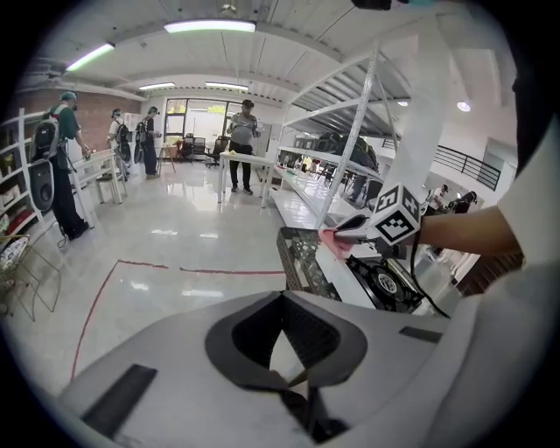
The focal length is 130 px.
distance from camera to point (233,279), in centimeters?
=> 100.0 cm
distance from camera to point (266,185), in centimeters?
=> 208.5 cm
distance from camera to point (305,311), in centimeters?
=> 7.5 cm
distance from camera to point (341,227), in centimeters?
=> 32.3 cm
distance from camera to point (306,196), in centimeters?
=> 124.7 cm
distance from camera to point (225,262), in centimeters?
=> 112.6 cm
